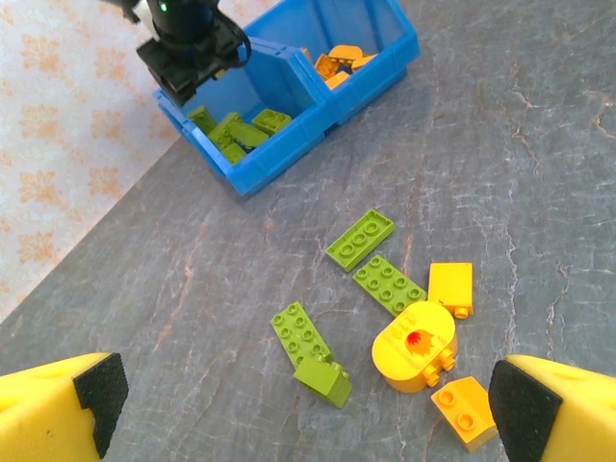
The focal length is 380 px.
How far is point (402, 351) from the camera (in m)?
0.257
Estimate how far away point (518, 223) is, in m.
0.318
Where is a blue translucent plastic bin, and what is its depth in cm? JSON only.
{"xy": [279, 81], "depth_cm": 52.9}
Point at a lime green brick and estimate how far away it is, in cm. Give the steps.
Position in the image: (390, 288)
Edges: (377, 301), (402, 273)
Size in pixels = √((402 - 377)² + (301 - 273)²) = 38 px
Actual size ≈ 3.2 cm
Distance = focal length · actual size / size in pixels = 380 · 3.2 / 38 = 32.0 cm
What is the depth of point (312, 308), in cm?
34.9
